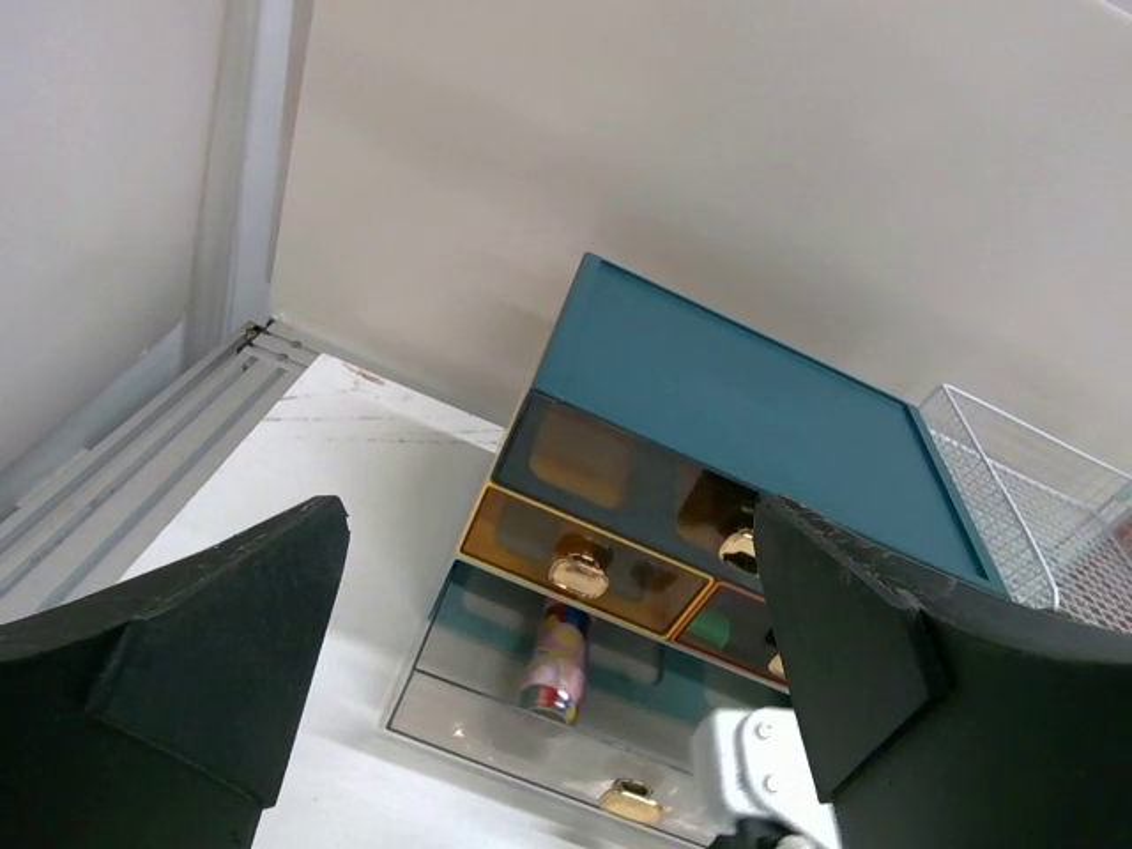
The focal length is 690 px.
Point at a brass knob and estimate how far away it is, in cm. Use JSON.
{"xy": [627, 800], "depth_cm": 43.0}
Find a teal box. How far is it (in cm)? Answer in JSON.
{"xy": [662, 407], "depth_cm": 43.3}
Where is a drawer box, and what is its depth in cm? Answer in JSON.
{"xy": [650, 690], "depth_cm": 55.3}
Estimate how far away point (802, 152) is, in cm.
58.7
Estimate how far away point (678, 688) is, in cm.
56.5
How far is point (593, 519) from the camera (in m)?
0.438
